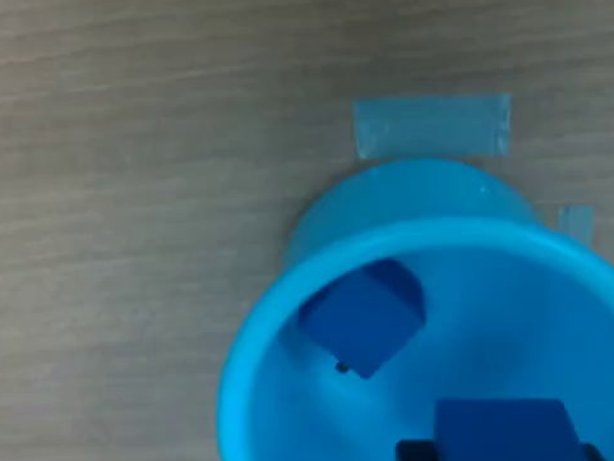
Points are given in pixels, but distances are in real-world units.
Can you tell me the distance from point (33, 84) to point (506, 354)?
158 mm

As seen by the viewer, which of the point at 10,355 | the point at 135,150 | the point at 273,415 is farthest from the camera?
the point at 10,355

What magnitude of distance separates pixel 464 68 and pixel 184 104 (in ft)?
0.259

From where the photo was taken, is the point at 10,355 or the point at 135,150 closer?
the point at 135,150

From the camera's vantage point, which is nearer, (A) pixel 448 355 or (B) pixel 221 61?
(B) pixel 221 61

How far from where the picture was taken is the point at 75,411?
26.2 cm

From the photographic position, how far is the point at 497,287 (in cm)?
23.0

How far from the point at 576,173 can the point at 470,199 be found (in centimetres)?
6.3

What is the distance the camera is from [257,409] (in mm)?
182

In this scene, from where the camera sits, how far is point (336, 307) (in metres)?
0.205

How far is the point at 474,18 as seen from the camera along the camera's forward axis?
210 millimetres

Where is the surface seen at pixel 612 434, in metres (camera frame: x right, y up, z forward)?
(0.072, -0.048, 0.183)

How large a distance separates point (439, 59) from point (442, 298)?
0.071 m

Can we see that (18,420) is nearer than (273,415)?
No

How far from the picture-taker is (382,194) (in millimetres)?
190

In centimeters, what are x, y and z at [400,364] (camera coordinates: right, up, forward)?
(2.9, -4.2, 24.5)

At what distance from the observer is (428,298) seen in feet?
0.771

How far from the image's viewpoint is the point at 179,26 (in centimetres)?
21.4

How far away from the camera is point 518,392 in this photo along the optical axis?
0.231 metres

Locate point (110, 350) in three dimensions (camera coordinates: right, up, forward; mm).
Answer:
(-62, -38, 253)

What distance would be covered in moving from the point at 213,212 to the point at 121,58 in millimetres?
51

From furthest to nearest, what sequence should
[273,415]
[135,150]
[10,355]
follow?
[10,355] → [135,150] → [273,415]

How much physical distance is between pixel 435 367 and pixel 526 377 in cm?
2.9
